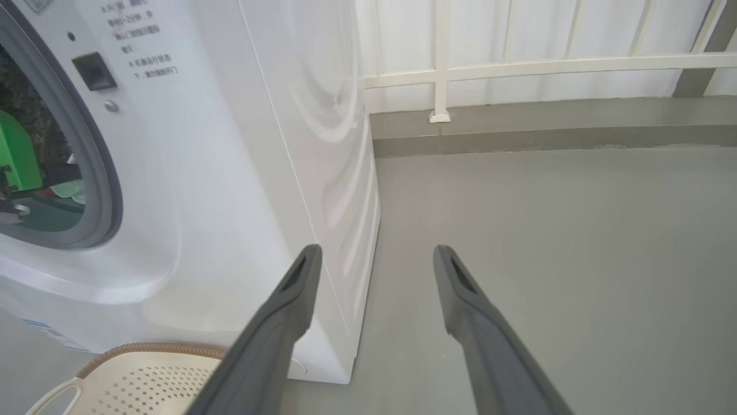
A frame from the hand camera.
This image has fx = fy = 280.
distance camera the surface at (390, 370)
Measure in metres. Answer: about 0.478 metres
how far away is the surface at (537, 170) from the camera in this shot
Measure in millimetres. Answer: about 876 millimetres
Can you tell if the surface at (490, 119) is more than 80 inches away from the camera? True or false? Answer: false
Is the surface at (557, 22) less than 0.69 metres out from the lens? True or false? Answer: false
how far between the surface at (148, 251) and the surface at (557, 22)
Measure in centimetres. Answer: about 124.6 centimetres
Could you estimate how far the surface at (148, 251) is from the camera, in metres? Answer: about 0.305 metres
